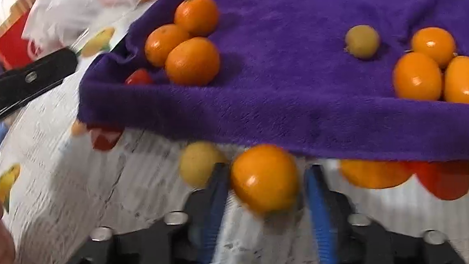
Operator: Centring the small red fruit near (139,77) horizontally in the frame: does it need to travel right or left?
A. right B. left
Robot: A
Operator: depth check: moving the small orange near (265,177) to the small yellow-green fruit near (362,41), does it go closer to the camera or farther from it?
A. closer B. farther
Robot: B
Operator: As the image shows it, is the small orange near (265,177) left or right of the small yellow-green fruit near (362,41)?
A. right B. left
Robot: B
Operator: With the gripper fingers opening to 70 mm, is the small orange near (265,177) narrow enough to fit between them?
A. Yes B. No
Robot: A
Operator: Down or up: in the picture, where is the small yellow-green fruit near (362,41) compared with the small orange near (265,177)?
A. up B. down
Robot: A
